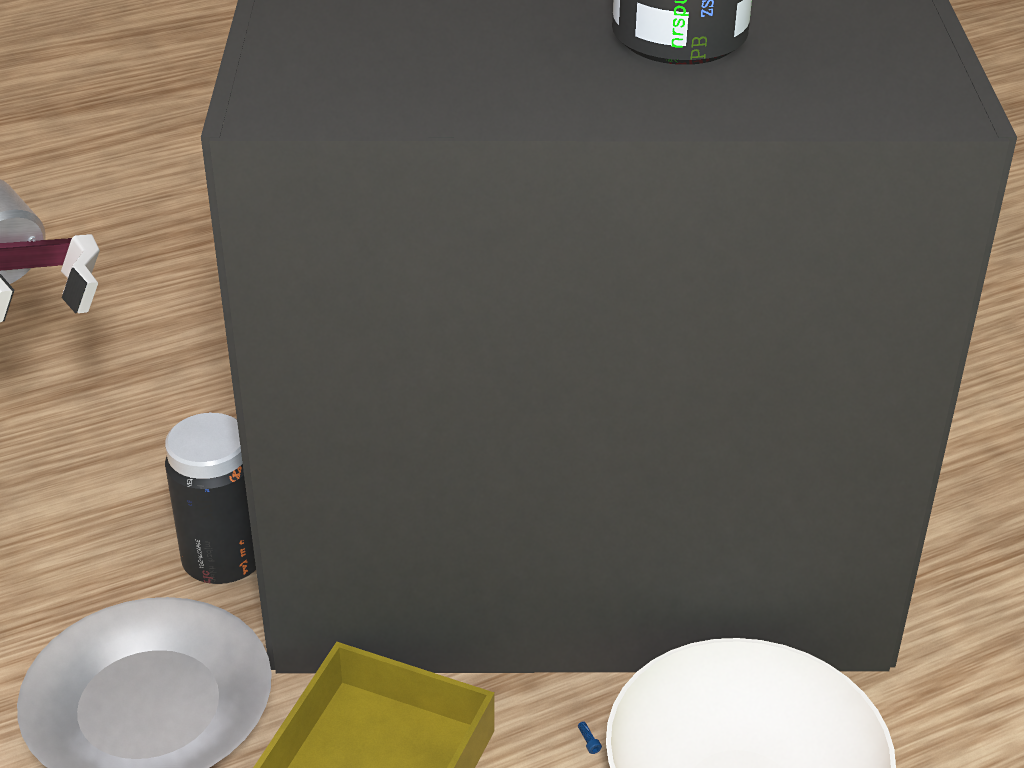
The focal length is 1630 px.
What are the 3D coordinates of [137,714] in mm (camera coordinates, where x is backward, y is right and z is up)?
(-1059, -244, -215)

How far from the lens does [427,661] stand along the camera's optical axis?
1.087 metres

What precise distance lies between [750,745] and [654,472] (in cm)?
19.9

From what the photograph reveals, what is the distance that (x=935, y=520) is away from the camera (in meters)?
1.214

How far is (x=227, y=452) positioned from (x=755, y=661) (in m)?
0.375

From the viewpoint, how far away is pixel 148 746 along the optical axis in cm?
103.9

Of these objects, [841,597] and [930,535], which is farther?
[930,535]

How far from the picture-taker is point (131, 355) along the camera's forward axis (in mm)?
1363

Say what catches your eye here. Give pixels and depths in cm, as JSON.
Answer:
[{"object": "jar", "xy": [210, 498], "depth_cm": 109.8}, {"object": "plate", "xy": [145, 688], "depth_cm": 107.6}]

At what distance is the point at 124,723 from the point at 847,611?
47.5 centimetres

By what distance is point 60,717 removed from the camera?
1.051 meters

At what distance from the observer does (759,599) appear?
1.053m

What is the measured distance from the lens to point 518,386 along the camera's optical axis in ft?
3.085

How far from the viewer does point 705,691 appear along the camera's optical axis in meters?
1.054

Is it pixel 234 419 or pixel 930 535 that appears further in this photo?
pixel 930 535

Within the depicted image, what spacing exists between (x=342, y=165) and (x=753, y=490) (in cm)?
33.0

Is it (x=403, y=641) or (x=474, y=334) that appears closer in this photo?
(x=474, y=334)

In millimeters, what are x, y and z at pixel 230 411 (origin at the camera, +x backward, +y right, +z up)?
(-1307, -226, -22)
